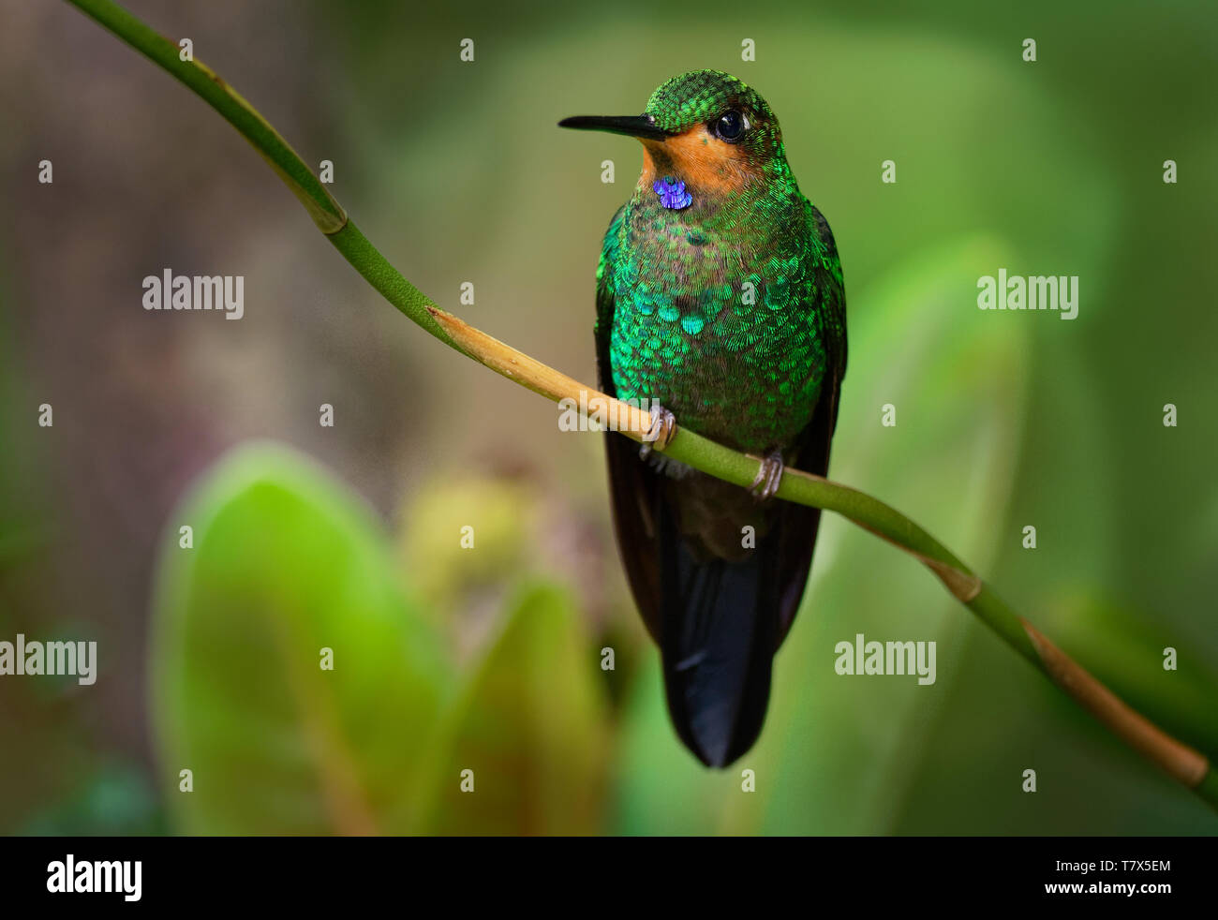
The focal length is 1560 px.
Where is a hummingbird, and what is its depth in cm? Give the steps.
Pixel: (720, 378)
Endpoints: (710, 71), (720, 763)
Apparent size = √((720 − 710)² + (763 − 71)²) = 692 px
Actual size ≈ 11.0 cm
Depth = focal length × actual size / apparent size = 1560 × 11.0 / 692 = 24.8 cm
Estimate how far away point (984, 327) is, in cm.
26.0
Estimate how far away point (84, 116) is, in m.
0.30
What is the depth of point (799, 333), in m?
0.24
